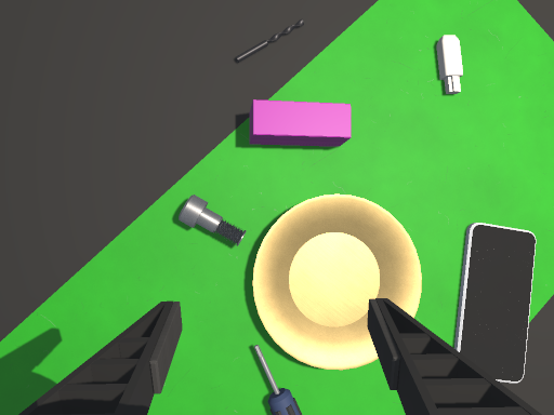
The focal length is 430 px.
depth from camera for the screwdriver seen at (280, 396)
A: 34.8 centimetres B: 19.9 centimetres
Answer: A
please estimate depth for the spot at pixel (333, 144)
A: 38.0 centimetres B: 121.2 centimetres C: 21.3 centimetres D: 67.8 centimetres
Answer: A
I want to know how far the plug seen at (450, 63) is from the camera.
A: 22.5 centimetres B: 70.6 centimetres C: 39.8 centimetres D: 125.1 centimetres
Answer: C
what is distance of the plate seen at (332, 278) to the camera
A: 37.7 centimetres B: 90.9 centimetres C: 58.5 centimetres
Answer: A
